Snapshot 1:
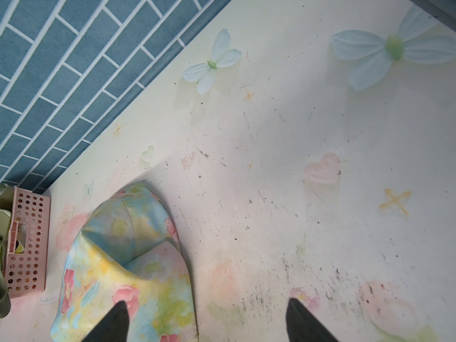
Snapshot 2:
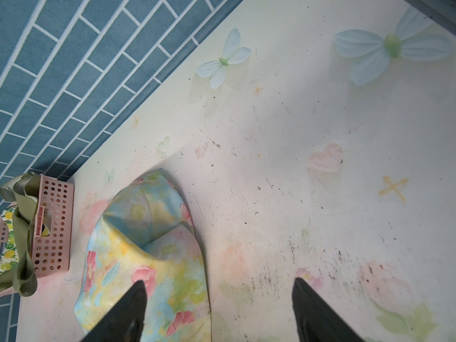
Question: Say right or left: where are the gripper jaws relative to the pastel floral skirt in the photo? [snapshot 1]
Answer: right

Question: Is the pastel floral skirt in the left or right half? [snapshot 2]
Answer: left

